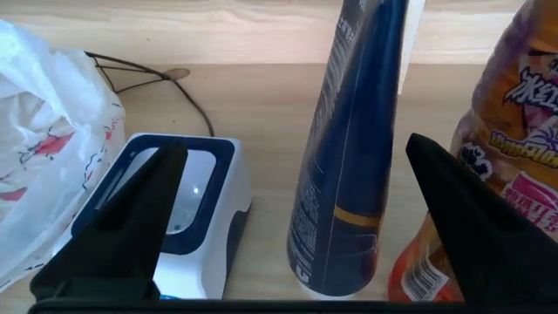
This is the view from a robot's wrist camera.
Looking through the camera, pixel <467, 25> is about 15.6 in away.
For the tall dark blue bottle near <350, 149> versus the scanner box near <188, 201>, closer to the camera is the tall dark blue bottle.
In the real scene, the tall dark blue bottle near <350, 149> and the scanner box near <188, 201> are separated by 5.0 in, point to point.
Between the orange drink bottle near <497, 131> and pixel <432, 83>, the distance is 13.5 in.
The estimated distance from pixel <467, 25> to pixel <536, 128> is 15.8 in.
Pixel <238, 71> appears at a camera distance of 18.3 in.
